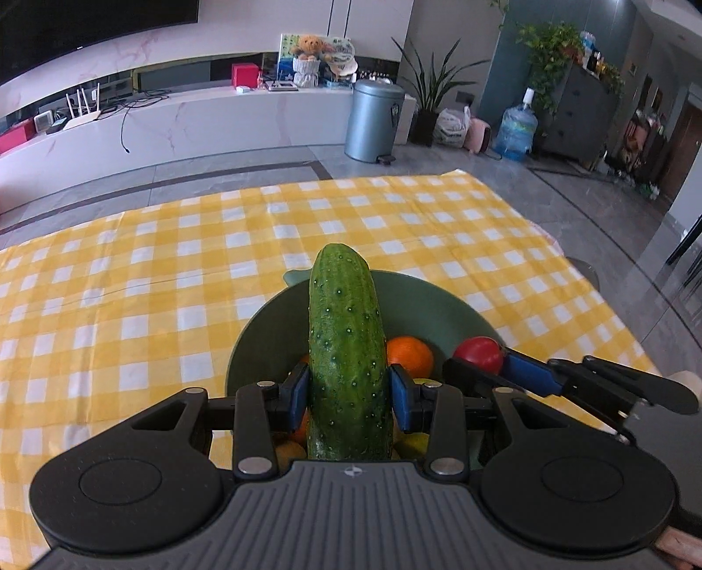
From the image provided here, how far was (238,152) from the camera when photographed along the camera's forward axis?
1.455 m

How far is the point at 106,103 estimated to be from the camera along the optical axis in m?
1.088

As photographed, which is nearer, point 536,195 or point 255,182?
point 255,182

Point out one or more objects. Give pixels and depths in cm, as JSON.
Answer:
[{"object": "green bowl", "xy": [435, 307], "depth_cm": 26.1}, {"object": "tomato", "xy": [478, 354], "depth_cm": 17.1}, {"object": "long green cucumber", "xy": [345, 351], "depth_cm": 13.2}]

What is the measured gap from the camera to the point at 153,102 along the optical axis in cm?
114.6

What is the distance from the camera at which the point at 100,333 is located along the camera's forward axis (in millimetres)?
257

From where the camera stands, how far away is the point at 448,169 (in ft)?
5.521

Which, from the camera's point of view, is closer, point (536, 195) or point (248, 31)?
point (248, 31)

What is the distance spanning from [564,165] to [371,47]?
211.1cm

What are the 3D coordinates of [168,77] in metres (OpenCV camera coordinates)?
(-0.966, -1.133, 1.234)

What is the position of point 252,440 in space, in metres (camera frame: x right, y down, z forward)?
(-0.024, 0.035, 0.070)

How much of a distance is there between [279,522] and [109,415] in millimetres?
262

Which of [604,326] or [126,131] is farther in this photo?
[126,131]

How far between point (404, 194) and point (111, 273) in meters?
0.449

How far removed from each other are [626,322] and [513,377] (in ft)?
4.765

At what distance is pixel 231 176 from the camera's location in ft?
4.227

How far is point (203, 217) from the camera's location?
40.5 cm

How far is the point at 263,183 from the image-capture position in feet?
4.199
